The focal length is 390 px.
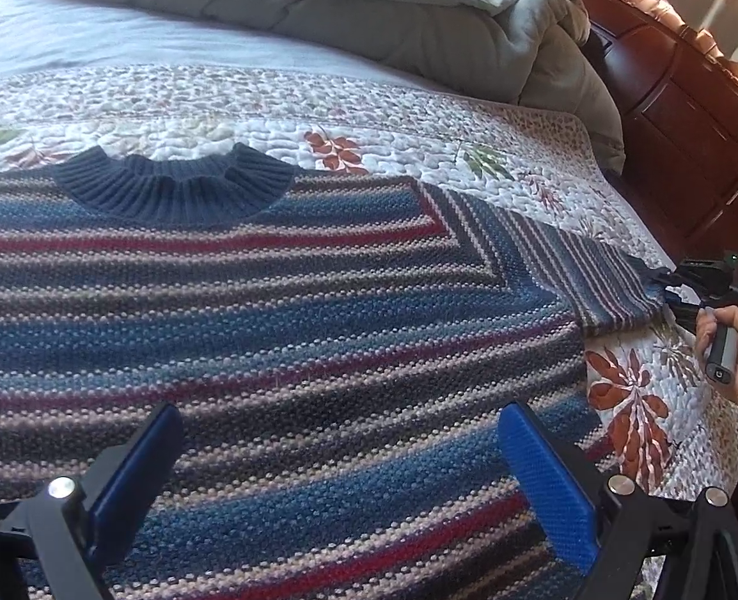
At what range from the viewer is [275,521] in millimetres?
139

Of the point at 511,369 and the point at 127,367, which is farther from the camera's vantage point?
the point at 511,369

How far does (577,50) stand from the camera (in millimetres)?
726

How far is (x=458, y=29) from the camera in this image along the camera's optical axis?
609mm

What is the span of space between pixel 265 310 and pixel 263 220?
7.9 centimetres

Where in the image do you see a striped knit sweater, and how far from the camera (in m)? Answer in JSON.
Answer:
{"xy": [213, 316], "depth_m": 0.193}

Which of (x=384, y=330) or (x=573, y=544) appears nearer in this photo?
(x=573, y=544)

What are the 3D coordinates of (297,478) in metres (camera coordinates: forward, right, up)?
(0.155, -0.030, -0.077)

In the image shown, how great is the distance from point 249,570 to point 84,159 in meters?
0.291

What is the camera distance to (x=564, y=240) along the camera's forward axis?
0.432 metres

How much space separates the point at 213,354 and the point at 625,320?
409 millimetres

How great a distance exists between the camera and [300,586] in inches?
4.61

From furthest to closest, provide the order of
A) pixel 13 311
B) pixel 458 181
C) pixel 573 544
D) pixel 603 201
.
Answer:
pixel 603 201 > pixel 458 181 > pixel 13 311 > pixel 573 544

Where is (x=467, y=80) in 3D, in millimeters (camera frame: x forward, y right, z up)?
(662, 200, 423)

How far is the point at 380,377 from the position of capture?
20.7 centimetres

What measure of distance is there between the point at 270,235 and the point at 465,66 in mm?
620

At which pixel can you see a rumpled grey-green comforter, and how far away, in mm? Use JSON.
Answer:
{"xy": [373, 3], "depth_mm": 572}

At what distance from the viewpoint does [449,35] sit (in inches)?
24.10

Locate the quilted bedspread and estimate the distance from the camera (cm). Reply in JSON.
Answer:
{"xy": [405, 144], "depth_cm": 43.7}

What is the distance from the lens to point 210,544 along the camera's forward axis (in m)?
0.121
